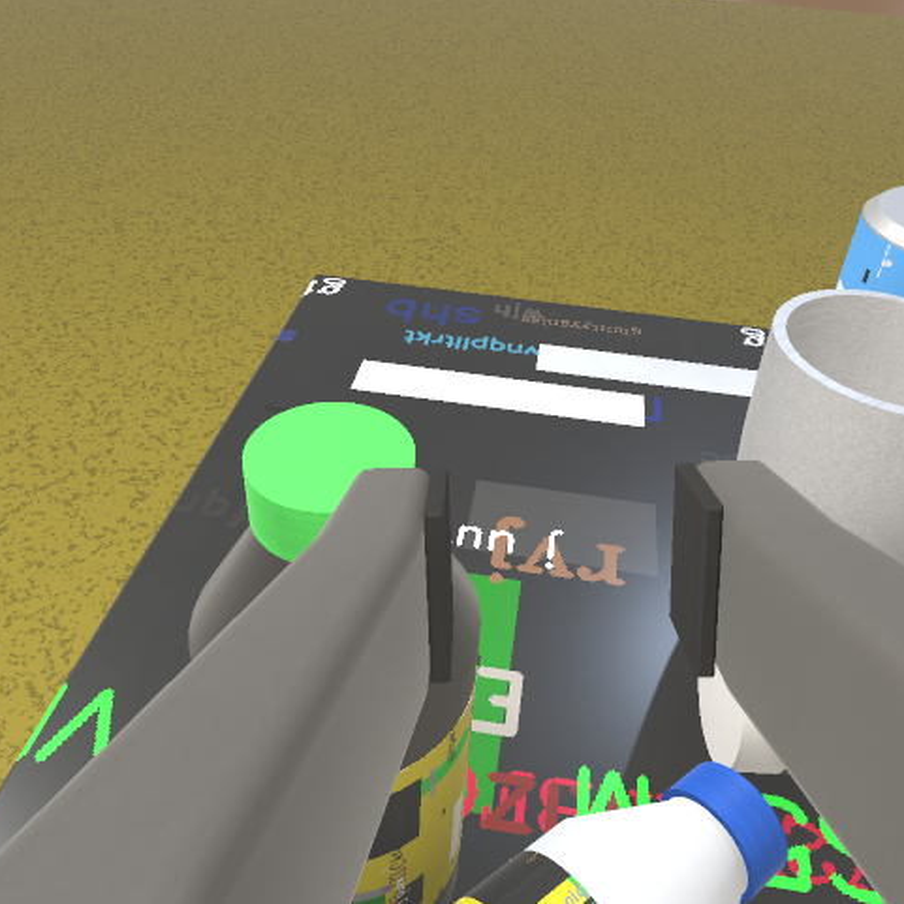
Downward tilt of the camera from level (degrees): 40°
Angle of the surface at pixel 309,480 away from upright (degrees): 90°
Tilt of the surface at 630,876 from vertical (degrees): 90°
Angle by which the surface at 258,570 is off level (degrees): 60°
